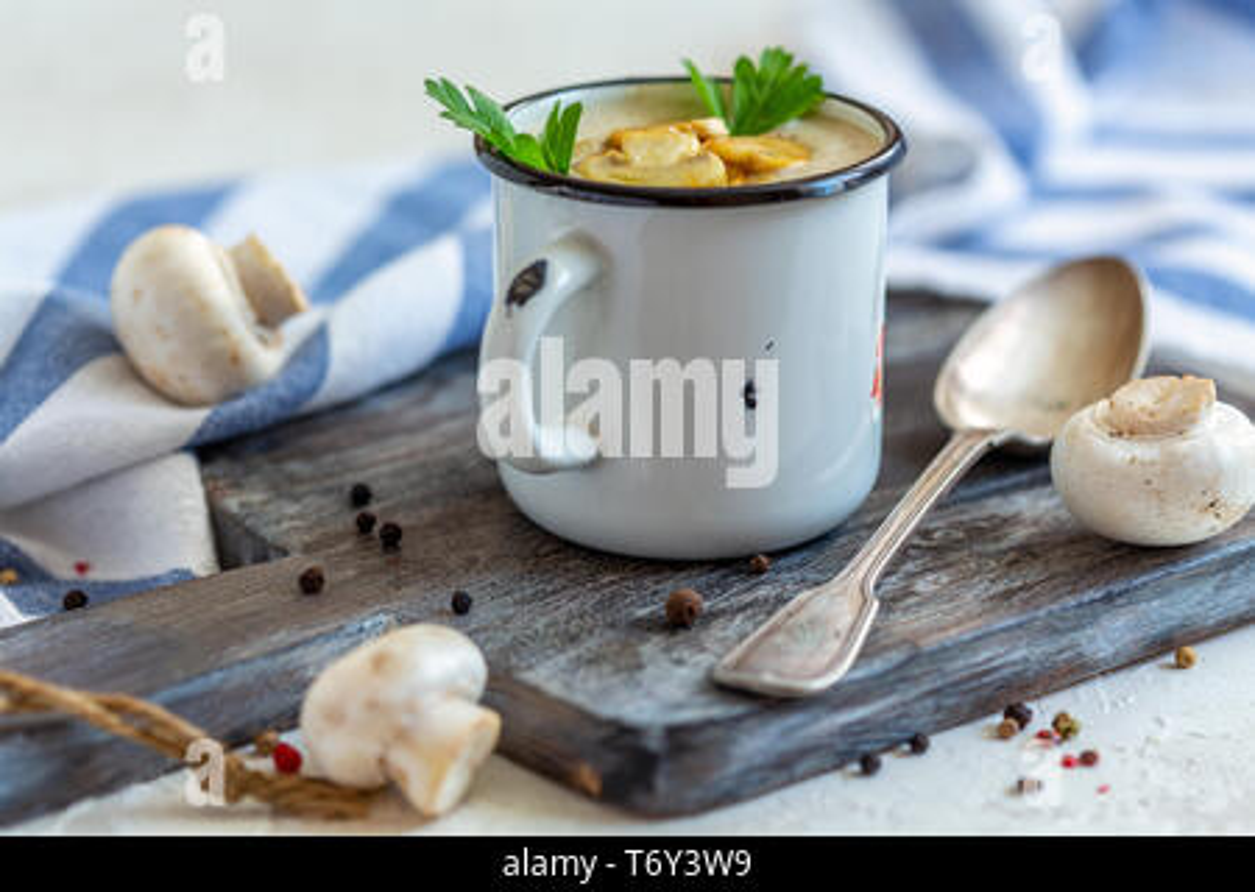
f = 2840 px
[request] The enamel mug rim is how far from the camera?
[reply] 0.532 metres
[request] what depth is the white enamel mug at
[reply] 0.544 metres
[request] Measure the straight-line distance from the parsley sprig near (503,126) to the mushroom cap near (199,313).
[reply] 0.108 metres
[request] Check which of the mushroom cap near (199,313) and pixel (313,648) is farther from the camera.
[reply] the mushroom cap near (199,313)
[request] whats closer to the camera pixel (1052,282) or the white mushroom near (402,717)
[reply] the white mushroom near (402,717)
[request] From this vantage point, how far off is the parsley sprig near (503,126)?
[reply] 0.552 metres
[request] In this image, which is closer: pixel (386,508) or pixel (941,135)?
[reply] pixel (386,508)
